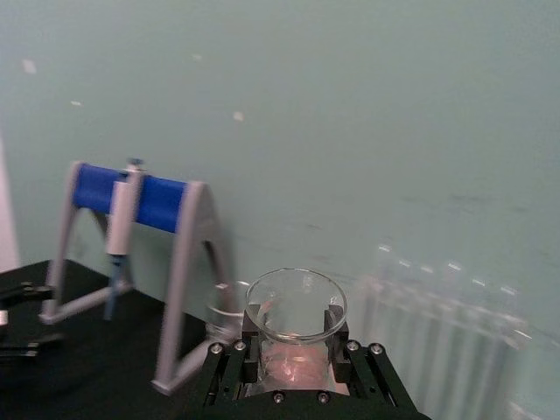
### Compared with the surface at 524,108, is the surface at 244,84 farther from the camera? Return a boolean.
True

### I want to know how far the surface at 494,48 is from the camera. A rough figure will do.
Approximately 32 centimeters

### How far from the camera would you say the surface at 280,226 is? A rough figure will do.
Approximately 49 centimeters

### I need the actual distance from the surface at 244,84 to the surface at 280,226, not the on-screen one. A rough figure will do.
Approximately 21 centimeters

### Distance of the surface at 360,31 from camera < 30 centimeters? Return a boolean.
False

